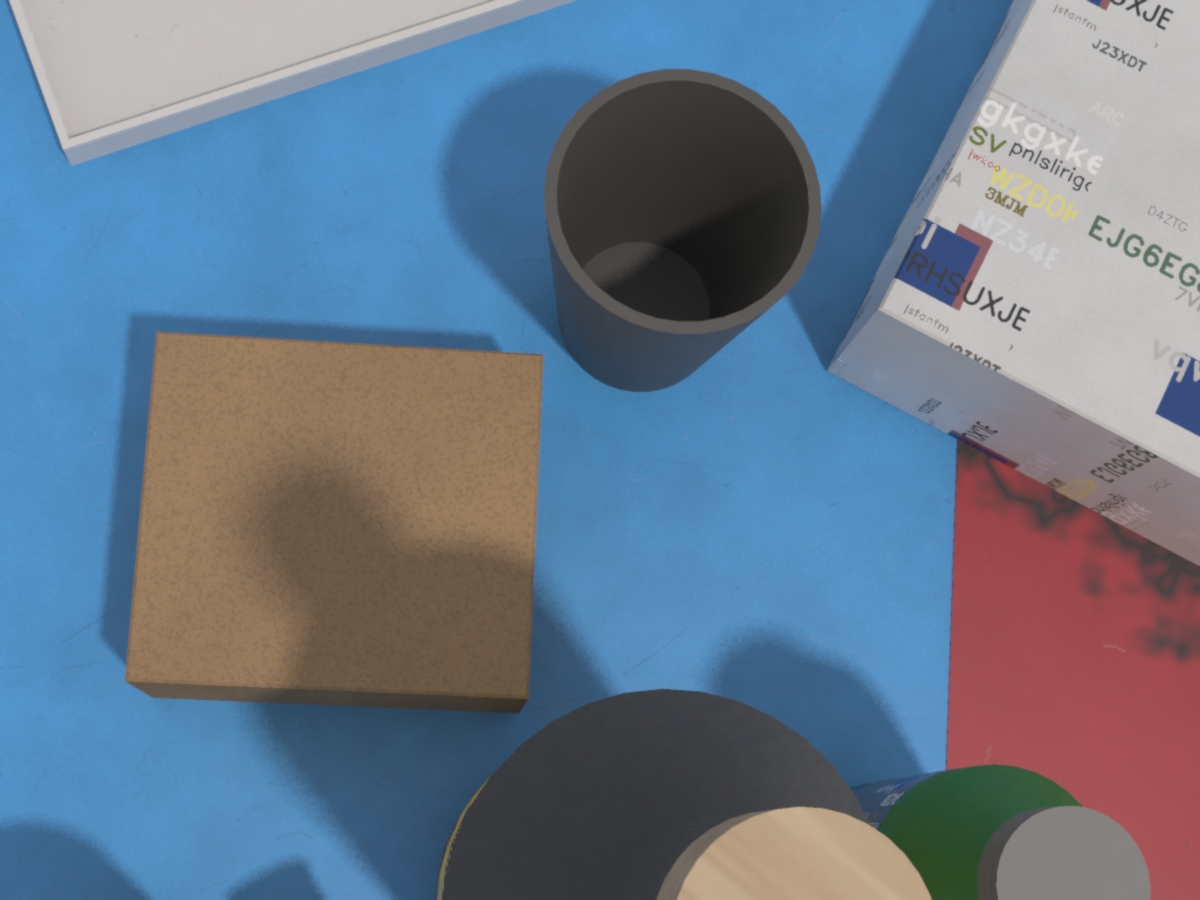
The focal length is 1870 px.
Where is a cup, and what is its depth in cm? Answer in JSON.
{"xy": [674, 223], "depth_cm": 51.7}
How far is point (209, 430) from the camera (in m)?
0.462
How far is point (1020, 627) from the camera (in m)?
0.521
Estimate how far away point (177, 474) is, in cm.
45.9
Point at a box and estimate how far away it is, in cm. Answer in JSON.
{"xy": [337, 524], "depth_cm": 46.0}
